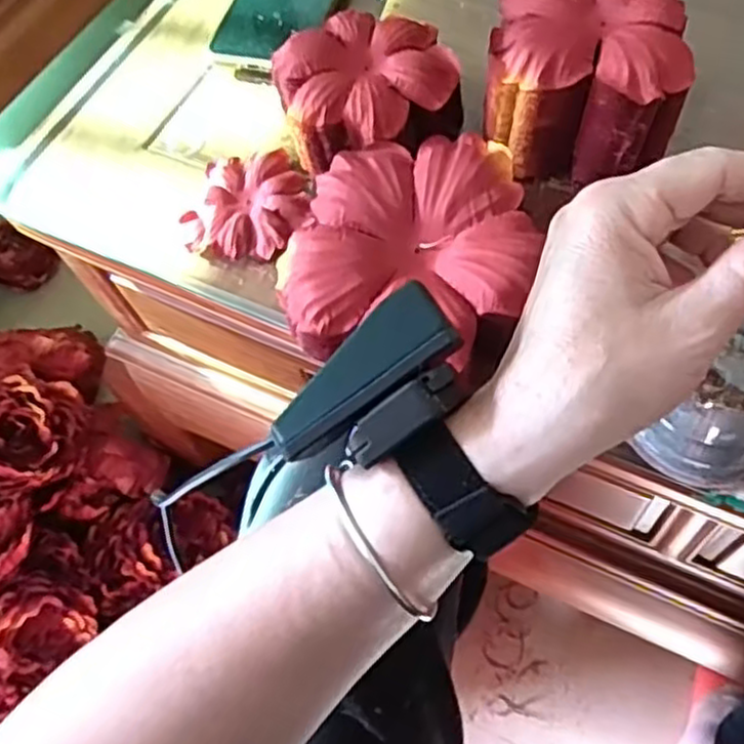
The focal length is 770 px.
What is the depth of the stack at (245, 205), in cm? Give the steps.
Endpoints: (182, 215), (307, 214)
Physical size ≈ 7.6 cm
Size in pixels = √((307 - 182)² + (215 - 214)²) = 125 px
Depth = focal length × physical size / size in pixels = 770 × 7.6 / 125 = 46.8 cm
